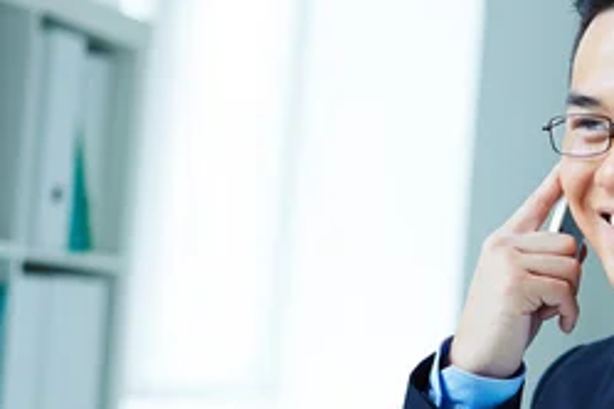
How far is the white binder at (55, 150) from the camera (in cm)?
279.1
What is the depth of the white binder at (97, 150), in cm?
297.4
